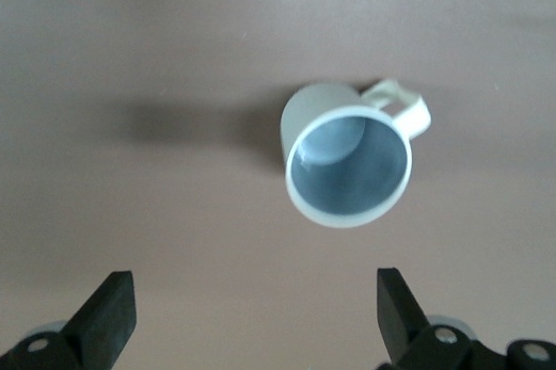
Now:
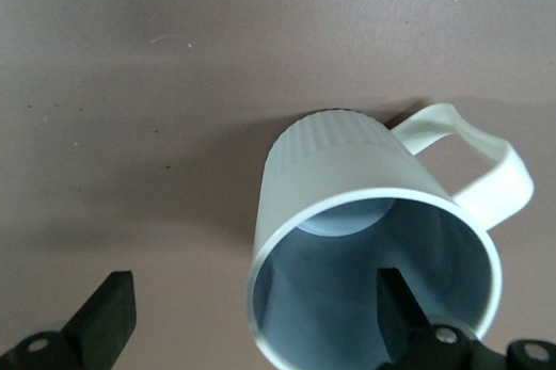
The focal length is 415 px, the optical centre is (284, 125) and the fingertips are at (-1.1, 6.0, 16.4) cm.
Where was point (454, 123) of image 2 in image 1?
[397, 91]
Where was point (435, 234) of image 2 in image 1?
[381, 145]
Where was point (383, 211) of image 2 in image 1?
[356, 142]
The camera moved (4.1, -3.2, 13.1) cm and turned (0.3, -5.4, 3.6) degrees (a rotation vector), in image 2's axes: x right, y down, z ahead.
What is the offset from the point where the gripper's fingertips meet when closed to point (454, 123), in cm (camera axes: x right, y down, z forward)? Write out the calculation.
Same point in image 1: (397, 91)
Lens distortion: small
With the camera's turn undone = (397, 91) rotated by (-0.3, 5.4, -3.6) degrees = (438, 84)
Parallax in y = 84 - 123 = -39 px
Pixels from centre = 84 - 125 = -41 px
Depth = (focal length × move down - pixels from centre × move ahead) / parallax = (415 × (-3.2) - (-41) × 13.1) / (-39) = (-1328 - (-537.1)) / (-39) = -790.9 / (-39) = 20.3 cm
Right of the camera = (x - centre x) × depth / focal length = (454 - 284) × 20.3 / 415 = 8.3 cm
Down from the camera = (y - centre y) × depth / focal length = (123 - 125) × 20.3 / 415 = -0.1 cm
Offset = (right, down, depth) - fingertips = (8.3, -0.1, 20.3) - (-1.1, 6.0, 16.4) = (9.4, -6.1, 3.9) cm
Would the fingertips close on that exact spot? no
